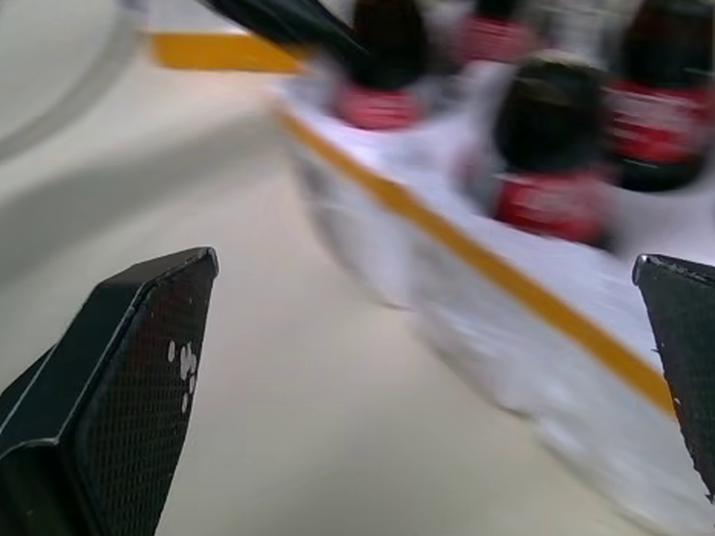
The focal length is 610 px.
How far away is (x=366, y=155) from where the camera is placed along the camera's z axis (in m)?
0.242

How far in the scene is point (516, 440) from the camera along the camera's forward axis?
26.3 centimetres

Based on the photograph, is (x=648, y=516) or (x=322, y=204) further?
(x=322, y=204)

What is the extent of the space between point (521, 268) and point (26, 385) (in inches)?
6.22

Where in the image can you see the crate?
(513, 316)

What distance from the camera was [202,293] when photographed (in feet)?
0.303

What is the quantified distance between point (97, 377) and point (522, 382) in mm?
202

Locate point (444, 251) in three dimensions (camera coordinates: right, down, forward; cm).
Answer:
(3.2, -0.6, 22.6)

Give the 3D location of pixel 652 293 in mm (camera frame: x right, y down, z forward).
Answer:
(47, 4, 98)

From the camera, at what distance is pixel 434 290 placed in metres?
0.255

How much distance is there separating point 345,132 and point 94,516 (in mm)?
211

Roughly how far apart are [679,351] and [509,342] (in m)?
0.139

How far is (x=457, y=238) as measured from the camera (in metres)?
0.214

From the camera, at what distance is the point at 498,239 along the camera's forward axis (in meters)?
0.204

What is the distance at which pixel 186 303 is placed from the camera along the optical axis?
8.5 centimetres

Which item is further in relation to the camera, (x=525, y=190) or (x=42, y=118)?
(x=42, y=118)

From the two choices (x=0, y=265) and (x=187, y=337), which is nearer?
(x=187, y=337)

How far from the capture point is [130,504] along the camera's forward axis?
0.219 ft
